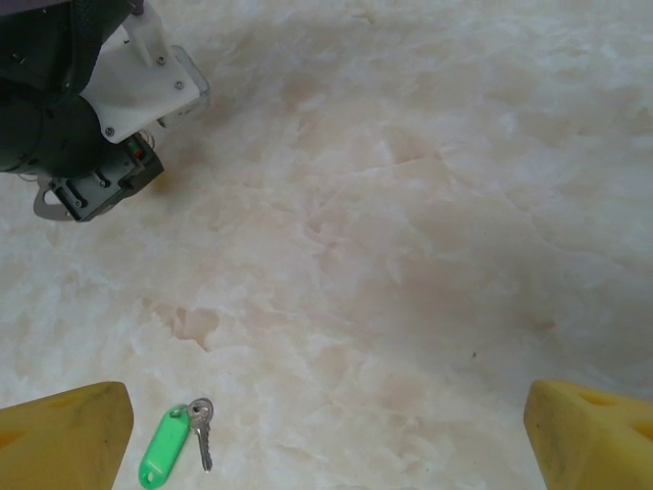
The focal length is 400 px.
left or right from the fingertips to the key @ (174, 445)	Left
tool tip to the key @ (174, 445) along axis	9.9 cm
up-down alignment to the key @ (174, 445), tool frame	14.2 cm down
